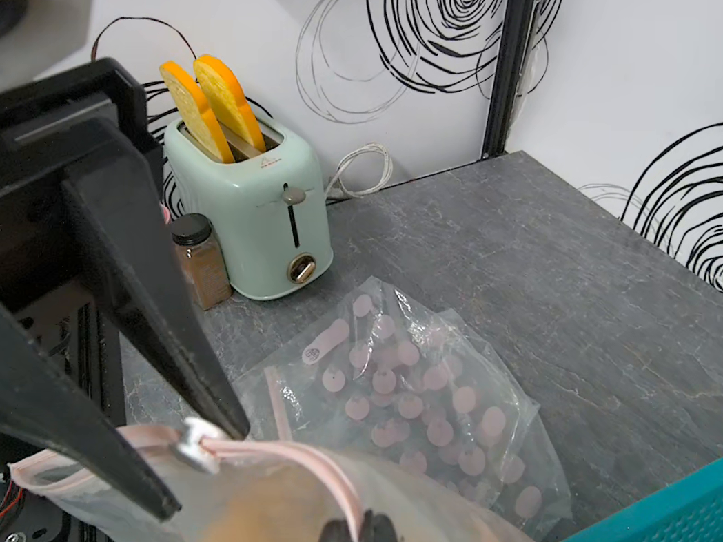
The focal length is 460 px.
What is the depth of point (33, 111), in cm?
12.3
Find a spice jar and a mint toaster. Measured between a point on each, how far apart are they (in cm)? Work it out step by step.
Spice jar: at (191, 228), depth ≈ 51.5 cm
Mint toaster: at (260, 197), depth ≈ 48.1 cm
Difference across the image ≈ 8.8 cm
Depth difference = 51.5 − 48.1 = 3.4 cm
Total distance = √(difference across the image² + depth difference²) = √(8.8² + 3.4²) = 9.4 cm
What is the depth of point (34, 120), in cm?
12.4
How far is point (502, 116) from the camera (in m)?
0.829
